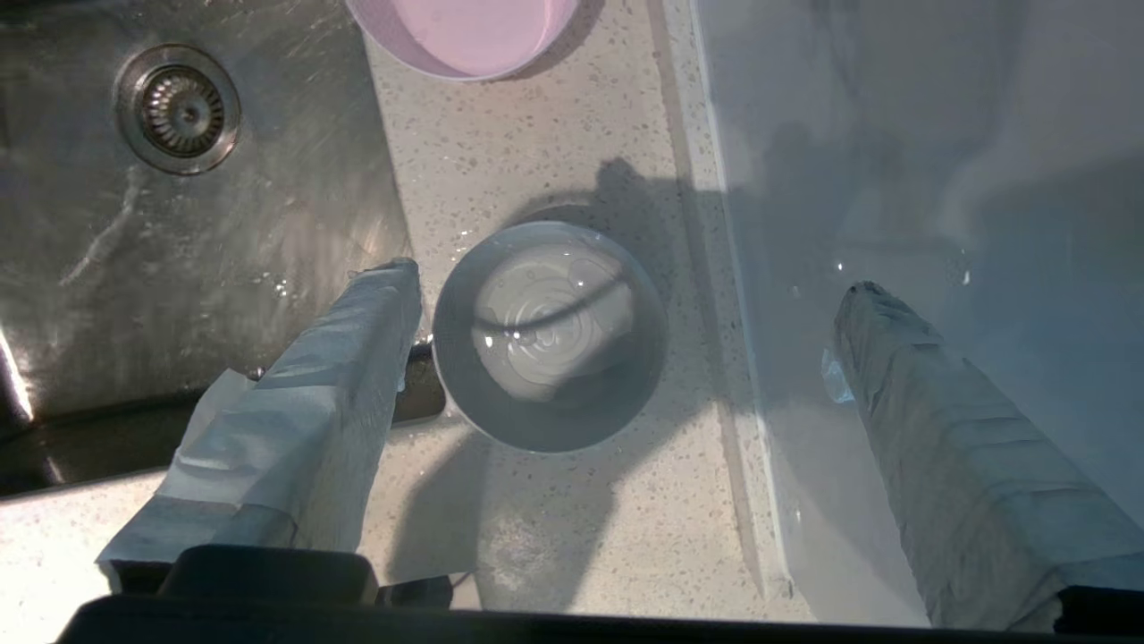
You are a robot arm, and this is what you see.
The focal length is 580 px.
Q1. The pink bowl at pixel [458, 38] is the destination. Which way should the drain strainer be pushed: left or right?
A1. Right.

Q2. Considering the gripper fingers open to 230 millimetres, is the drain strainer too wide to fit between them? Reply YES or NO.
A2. NO.

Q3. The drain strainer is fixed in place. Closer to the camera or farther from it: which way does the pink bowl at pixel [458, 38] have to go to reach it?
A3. Farther.

